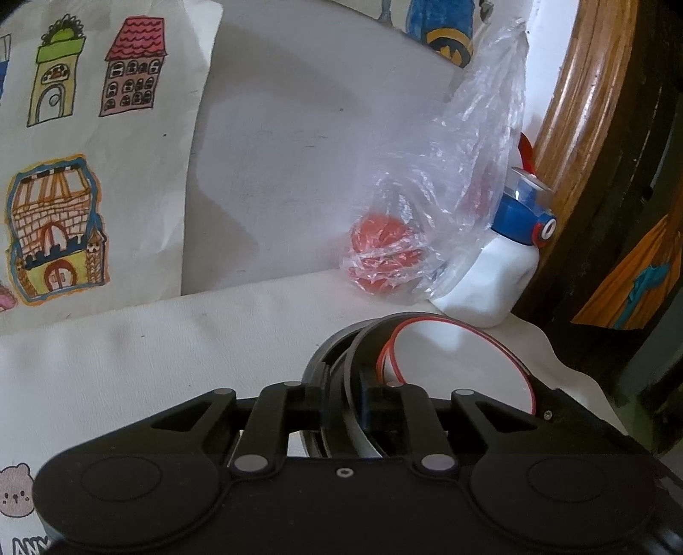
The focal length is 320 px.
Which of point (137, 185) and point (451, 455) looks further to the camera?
point (137, 185)

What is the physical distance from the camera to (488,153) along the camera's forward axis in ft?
0.65

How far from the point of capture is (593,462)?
1.85 inches

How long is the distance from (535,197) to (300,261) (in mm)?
231

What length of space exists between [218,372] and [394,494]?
0.17m

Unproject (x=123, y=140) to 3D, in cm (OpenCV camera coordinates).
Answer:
(-13.7, -9.5, 14.5)

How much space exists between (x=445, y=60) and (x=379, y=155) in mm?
125

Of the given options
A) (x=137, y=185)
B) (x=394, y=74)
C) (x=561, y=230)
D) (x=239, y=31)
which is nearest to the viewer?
(x=239, y=31)

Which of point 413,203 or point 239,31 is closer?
point 239,31

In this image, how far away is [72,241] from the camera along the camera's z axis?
0.15 m

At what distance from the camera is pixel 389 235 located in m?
0.27

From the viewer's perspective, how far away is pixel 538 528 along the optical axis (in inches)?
1.38

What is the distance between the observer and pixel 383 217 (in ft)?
0.90

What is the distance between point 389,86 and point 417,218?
0.394 feet

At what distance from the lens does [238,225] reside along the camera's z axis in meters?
0.24

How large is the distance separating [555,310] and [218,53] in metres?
0.66

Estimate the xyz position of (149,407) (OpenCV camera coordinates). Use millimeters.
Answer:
(-117, 68, 157)

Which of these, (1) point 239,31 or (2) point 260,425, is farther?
(1) point 239,31

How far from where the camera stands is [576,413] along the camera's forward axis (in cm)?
12.1

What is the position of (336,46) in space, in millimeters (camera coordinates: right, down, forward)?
(-6, -183, 184)

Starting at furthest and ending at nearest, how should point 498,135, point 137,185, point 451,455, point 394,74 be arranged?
point 394,74 → point 498,135 → point 137,185 → point 451,455

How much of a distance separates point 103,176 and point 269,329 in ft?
0.54

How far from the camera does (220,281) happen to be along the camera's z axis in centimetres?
25.9
